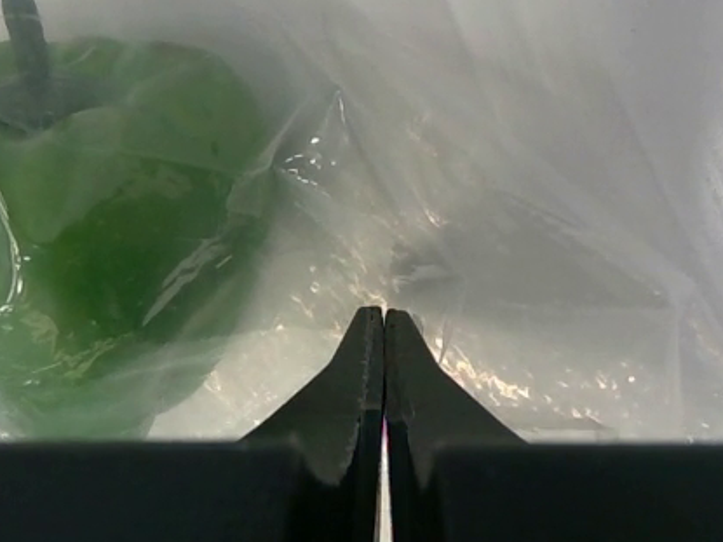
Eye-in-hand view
The depth of the surface at [450, 325] exceeds that of the surface at [119, 269] by three centimetres.
Along the camera's viewing axis, the surface at [694, 203] is thirteen centimetres out.
Measured from the camera, the closer of the surface at [244, 464] and the surface at [302, 75] is the surface at [244, 464].
Seen from the camera, the surface at [126, 138] lies at a depth of thirteen centimetres.
The camera's distance to the surface at [554, 405] comes out to fifteen centimetres.
Straight-line distance, the surface at [119, 269] to the surface at [694, 203]: eleven centimetres.
